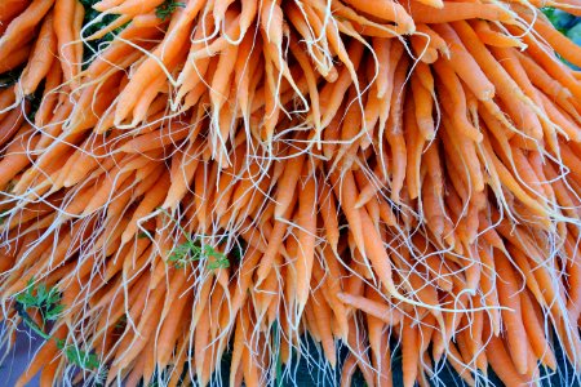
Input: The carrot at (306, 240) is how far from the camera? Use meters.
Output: Somewhere near 0.824 m.
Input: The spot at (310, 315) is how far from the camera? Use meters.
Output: Somewhere near 0.872 m.
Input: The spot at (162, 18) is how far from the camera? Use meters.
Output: Somewhere near 0.807 m.
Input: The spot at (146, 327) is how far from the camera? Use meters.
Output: Somewhere near 0.871 m.
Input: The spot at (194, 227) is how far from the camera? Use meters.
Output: Somewhere near 0.851 m.
